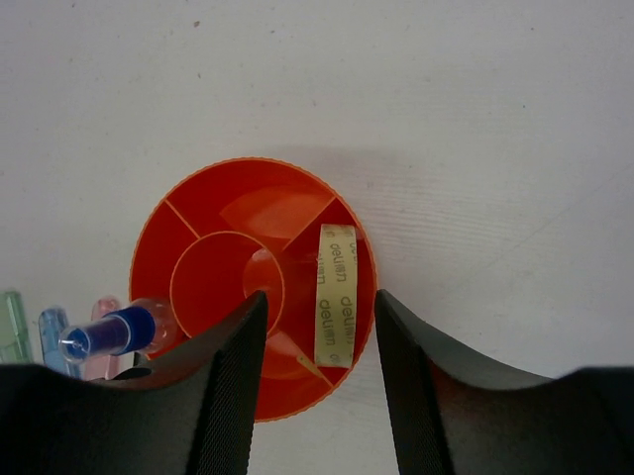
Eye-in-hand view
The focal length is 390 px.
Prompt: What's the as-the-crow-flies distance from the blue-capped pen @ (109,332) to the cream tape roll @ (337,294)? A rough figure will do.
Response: About 11 centimetres, straight-line.

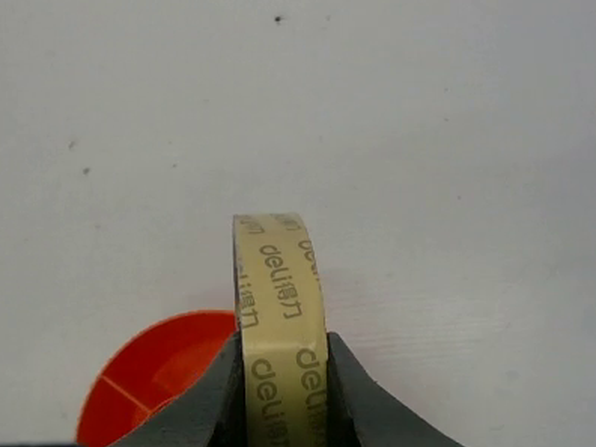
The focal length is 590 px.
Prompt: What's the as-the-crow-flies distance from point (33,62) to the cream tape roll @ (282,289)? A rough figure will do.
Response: About 45 centimetres, straight-line.

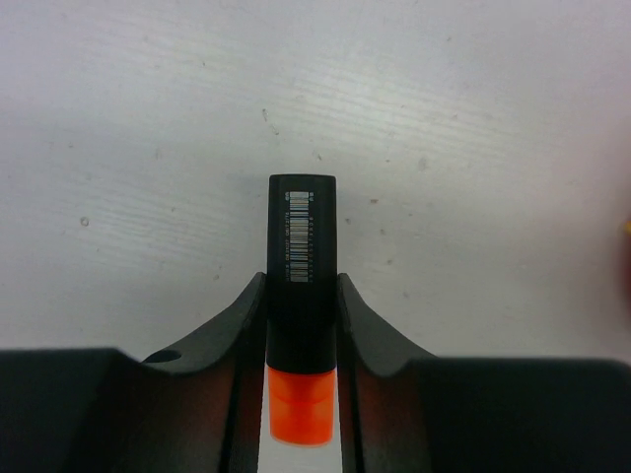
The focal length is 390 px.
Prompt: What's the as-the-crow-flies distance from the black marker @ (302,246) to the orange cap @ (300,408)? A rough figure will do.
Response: About 6 centimetres, straight-line.

